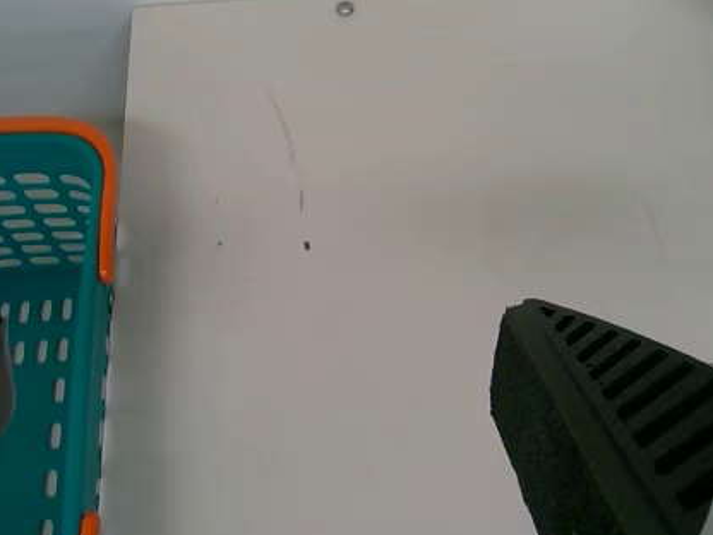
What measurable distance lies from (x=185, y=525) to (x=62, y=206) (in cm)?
25.8

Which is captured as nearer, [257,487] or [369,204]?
[257,487]

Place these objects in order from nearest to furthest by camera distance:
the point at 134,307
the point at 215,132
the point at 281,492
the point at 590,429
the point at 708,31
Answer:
the point at 590,429 → the point at 281,492 → the point at 134,307 → the point at 215,132 → the point at 708,31

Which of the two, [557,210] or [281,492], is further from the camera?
[557,210]

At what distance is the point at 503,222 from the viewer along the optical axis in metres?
0.453

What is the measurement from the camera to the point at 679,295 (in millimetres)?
435

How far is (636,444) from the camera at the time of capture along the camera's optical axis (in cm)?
8.4

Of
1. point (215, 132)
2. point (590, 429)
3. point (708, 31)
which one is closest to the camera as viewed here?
point (590, 429)

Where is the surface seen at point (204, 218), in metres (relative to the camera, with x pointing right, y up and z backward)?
(-0.104, 0.033, -0.449)

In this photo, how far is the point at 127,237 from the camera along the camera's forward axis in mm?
443

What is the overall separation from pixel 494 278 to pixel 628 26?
0.241m

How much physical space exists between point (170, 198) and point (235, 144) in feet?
0.200

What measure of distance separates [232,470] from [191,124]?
247mm

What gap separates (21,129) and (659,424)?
43.3cm

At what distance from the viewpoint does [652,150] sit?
0.478m

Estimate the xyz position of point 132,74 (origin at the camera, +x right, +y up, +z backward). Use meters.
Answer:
(-0.172, 0.148, -0.497)

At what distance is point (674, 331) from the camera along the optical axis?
1.397 feet

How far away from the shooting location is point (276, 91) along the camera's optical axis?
0.492m

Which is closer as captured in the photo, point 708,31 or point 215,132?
point 215,132

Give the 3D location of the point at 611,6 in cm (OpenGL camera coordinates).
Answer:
(19.7, 20.3, -53.3)

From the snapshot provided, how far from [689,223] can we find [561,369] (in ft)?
1.334

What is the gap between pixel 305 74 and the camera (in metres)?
0.499

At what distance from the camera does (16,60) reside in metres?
0.556
